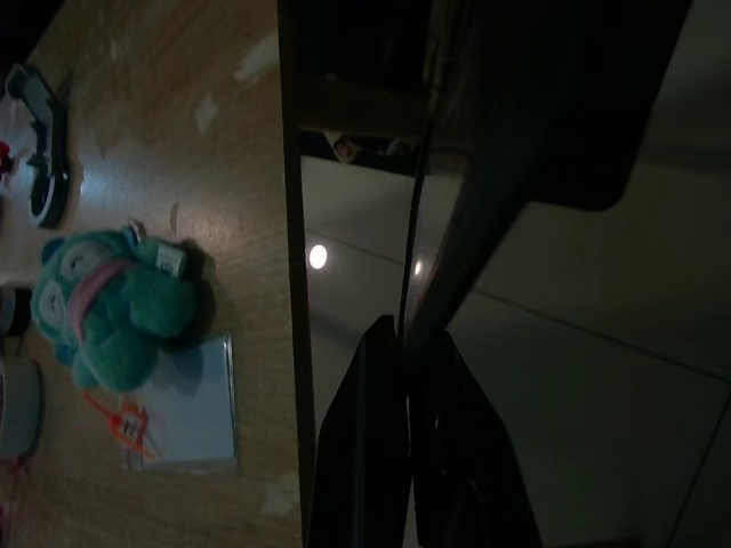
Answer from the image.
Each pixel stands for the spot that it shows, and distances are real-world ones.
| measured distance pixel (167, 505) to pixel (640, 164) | 80.7 cm |
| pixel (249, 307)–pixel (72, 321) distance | 9.3 cm |
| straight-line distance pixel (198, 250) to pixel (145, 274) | 2.8 cm |
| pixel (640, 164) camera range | 74.4 cm |
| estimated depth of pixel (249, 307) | 20.8 cm |
